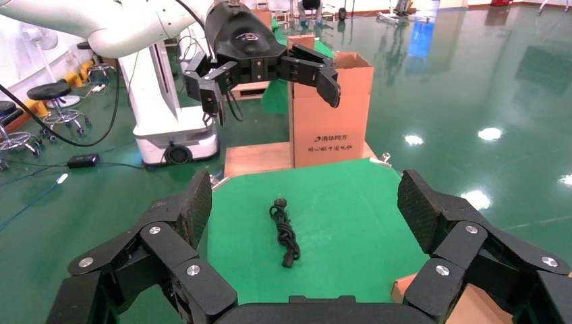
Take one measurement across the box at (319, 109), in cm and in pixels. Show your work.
True size ≈ 38.4 cm
Endpoints: (289, 111), (368, 108)
Size in the image = sqrt((368 - 289)^2 + (111 - 108)^2) = 79 px
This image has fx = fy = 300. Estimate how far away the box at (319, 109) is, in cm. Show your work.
Depth = focal length * true size / size in the image = 300 * 38.4 / 79 = 145.8 cm
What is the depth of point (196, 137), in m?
2.168
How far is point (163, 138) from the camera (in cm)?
210.4
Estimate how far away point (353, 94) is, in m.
1.384
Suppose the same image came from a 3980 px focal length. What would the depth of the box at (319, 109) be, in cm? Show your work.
Depth = focal length * true size / size in the image = 3980 * 38.4 / 79 = 1934.6 cm
